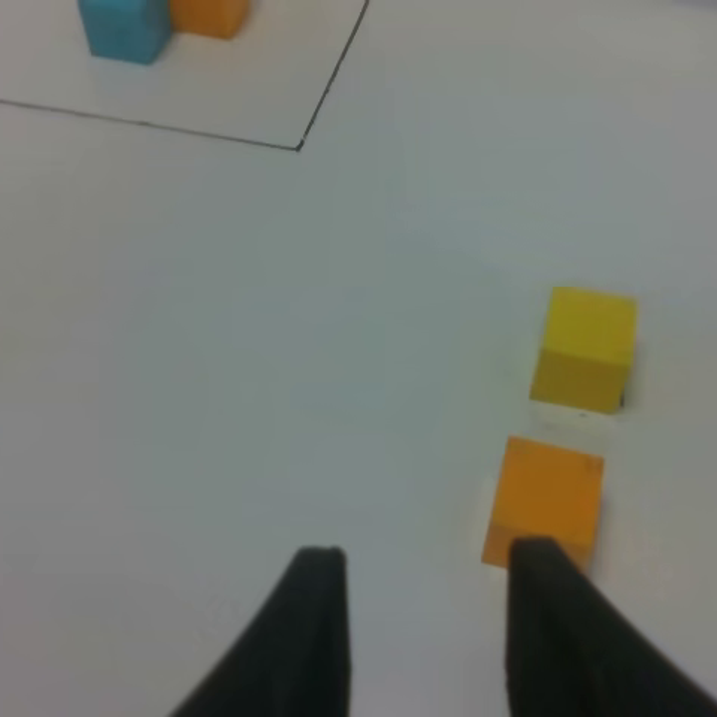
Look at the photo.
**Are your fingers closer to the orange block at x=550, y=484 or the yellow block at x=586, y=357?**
The orange block

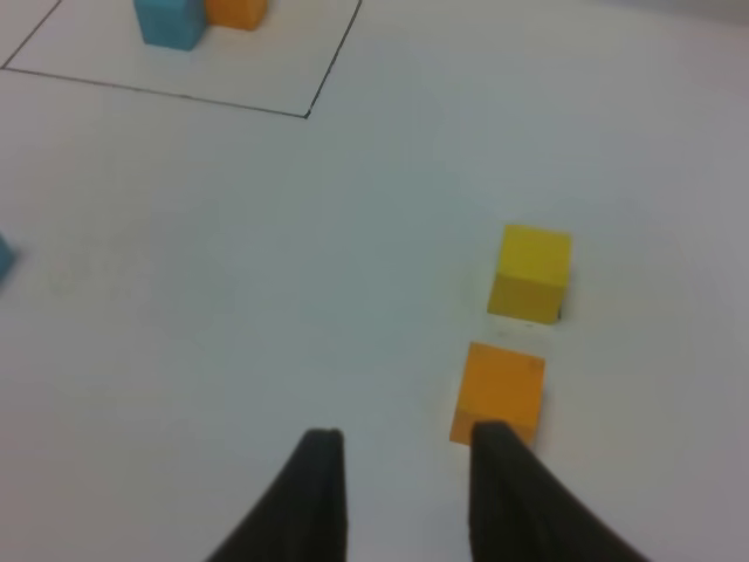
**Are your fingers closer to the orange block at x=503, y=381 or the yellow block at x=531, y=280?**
The orange block

